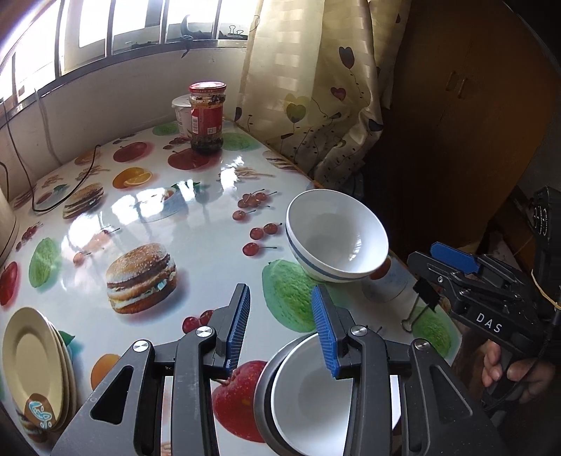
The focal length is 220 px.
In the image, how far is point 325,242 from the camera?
247 mm

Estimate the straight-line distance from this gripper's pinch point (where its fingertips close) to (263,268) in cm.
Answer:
11.7

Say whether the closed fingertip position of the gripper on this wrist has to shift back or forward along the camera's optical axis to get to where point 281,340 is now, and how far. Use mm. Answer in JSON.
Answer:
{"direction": "forward", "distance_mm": 67}

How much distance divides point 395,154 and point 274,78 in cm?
64.3

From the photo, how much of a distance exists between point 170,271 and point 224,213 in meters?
0.110

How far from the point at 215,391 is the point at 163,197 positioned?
26.9cm

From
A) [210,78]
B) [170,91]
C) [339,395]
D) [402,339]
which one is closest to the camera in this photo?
[339,395]

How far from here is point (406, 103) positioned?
650 mm

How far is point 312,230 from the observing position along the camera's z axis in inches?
9.31

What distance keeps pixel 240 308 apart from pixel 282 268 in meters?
0.155

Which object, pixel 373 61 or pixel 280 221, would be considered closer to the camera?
pixel 280 221

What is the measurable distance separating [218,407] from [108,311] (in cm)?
15.4

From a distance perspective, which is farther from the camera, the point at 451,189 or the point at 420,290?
the point at 451,189

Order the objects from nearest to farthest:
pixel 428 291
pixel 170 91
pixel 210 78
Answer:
pixel 428 291 → pixel 170 91 → pixel 210 78

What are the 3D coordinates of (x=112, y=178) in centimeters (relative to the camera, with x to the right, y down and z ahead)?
(-30.6, -10.4, 29.9)

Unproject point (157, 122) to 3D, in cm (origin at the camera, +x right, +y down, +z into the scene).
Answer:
(-32.2, -29.8, 44.9)

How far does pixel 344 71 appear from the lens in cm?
43.2

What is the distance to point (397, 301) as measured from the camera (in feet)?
0.799

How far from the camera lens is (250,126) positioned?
0.512 metres

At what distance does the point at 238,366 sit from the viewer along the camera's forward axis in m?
0.174

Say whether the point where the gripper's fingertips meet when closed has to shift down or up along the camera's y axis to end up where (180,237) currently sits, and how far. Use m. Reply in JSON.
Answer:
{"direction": "up", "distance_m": 0.032}

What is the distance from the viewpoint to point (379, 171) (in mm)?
883

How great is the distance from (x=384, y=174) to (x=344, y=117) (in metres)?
0.453

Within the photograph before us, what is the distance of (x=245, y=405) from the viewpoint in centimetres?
15.0

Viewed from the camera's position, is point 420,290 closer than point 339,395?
No

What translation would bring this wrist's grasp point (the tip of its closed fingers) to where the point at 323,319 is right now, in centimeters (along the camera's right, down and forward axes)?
(2.0, 0.2, -4.4)

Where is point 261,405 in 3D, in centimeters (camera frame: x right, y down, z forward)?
(-1.3, 12.6, 12.3)
